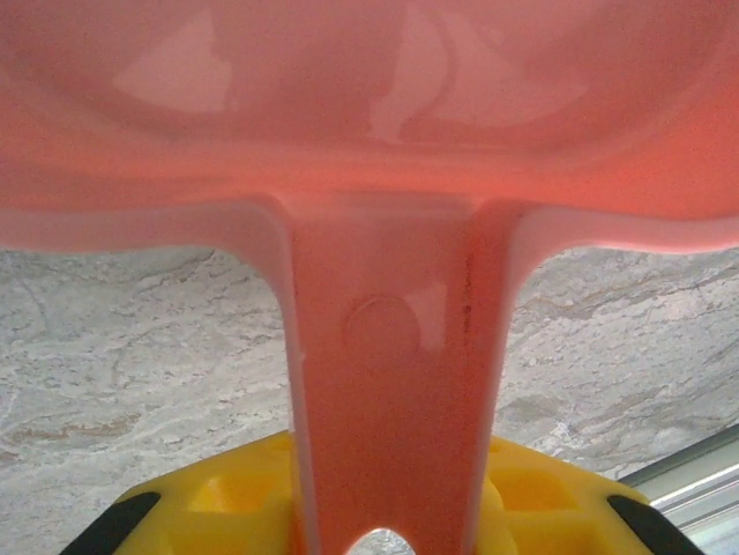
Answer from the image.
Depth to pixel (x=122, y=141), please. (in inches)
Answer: 3.1
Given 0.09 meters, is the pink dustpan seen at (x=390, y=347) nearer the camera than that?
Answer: yes
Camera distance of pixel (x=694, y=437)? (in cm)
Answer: 18.7
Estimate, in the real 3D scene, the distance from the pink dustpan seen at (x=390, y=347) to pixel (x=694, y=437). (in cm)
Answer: 19.5
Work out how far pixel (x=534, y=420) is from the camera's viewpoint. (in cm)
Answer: 16.2
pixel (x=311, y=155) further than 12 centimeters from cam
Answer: no
